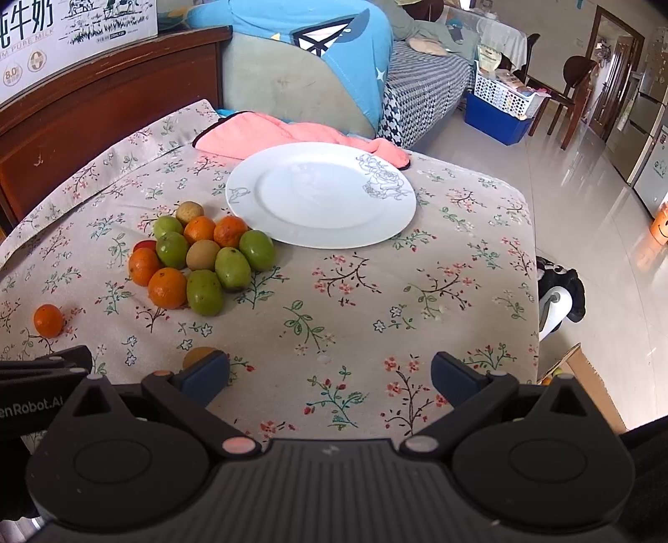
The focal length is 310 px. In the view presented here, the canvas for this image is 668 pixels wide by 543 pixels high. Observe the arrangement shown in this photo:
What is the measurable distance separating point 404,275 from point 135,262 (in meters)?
0.230

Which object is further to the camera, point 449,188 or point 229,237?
point 449,188

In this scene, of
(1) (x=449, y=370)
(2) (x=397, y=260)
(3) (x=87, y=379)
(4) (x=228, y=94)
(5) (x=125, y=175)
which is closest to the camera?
(3) (x=87, y=379)

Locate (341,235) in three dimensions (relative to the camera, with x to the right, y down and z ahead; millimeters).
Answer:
(11, -41, 277)

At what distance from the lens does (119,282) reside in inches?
9.24

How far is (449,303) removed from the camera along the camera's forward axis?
10.00 inches

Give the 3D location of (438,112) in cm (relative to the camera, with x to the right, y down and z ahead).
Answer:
(41.2, -63.4, 99.9)

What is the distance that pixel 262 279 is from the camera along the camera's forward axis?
0.825 feet

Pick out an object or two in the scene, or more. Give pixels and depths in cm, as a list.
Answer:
- floral-print beige tablecloth (375,301): 24.7 cm
- floral tablecloth (355,292): 25.0 cm

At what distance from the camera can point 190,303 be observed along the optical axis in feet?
0.701

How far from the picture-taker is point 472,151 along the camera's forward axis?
130.0 centimetres

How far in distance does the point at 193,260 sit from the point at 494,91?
5.848 ft

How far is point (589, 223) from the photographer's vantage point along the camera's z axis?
107.7 centimetres

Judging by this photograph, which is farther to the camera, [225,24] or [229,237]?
[225,24]

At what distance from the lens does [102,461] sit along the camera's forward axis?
41 mm

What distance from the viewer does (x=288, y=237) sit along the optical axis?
26.6 centimetres

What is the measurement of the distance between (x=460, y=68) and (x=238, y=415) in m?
1.712

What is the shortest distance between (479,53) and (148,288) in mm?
1868
